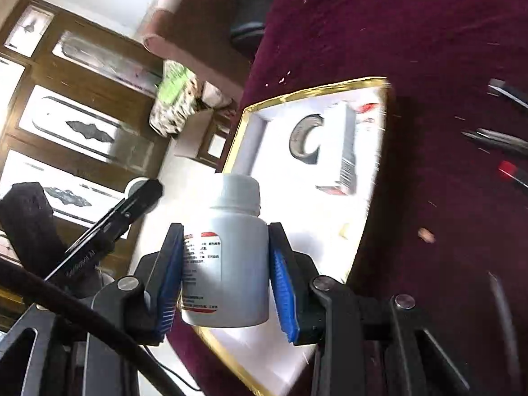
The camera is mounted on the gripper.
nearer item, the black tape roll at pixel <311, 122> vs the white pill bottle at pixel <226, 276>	The white pill bottle.
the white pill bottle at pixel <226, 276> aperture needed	3 centimetres.
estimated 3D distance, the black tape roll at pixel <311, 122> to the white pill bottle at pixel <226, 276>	24 centimetres.
